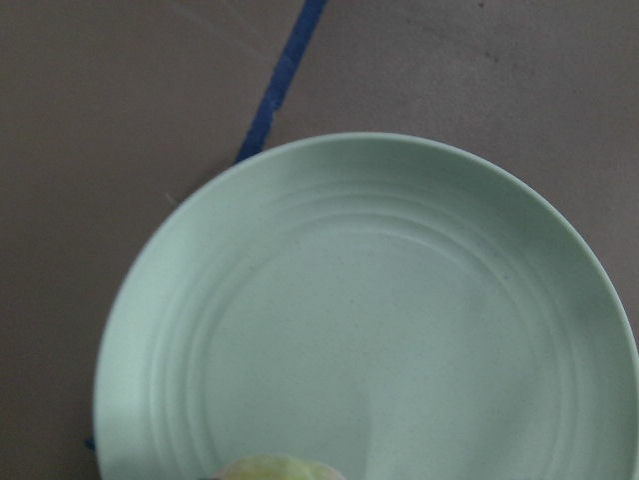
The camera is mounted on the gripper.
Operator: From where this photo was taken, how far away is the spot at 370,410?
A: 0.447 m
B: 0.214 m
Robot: B: 0.214 m
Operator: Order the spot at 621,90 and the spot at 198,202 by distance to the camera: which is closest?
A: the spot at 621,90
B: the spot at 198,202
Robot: B: the spot at 198,202
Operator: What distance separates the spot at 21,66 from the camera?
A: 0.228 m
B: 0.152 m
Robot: A: 0.228 m
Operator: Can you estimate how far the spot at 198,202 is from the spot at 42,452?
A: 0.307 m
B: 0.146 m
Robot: B: 0.146 m
